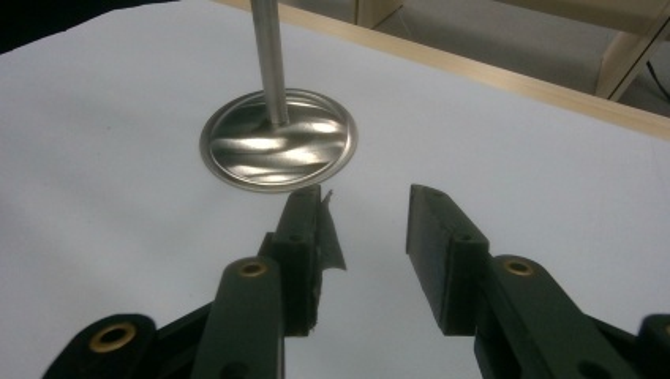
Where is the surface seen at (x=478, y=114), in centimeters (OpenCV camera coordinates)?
(15.3, -8.0, 36.4)

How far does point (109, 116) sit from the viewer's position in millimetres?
344

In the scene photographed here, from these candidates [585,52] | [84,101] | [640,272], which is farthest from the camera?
[585,52]

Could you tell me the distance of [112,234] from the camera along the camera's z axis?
0.845 feet

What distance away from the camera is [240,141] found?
316mm

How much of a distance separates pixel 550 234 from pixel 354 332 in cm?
17.5

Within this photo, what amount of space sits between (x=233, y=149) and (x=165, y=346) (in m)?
0.265

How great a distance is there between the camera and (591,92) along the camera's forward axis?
1.605 meters

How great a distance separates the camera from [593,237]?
0.269 meters

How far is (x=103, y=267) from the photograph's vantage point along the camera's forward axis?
241 mm

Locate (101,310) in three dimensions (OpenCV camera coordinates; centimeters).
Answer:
(-15.1, 7.9, 22.2)

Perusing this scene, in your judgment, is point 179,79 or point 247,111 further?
point 179,79

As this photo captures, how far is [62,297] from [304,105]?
0.252 m

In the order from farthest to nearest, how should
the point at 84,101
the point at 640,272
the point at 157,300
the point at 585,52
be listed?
the point at 585,52
the point at 84,101
the point at 640,272
the point at 157,300

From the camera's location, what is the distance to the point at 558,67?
1.743 meters

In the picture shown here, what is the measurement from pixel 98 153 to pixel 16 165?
0.066 meters

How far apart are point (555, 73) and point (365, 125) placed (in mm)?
1807

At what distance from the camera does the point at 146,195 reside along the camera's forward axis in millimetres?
283

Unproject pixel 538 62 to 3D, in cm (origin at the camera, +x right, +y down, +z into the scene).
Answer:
(105.7, -65.8, 176.8)

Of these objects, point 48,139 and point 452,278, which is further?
point 48,139

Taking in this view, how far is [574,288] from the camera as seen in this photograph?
0.240 m

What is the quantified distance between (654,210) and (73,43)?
64.7cm

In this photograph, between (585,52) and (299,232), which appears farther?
(585,52)
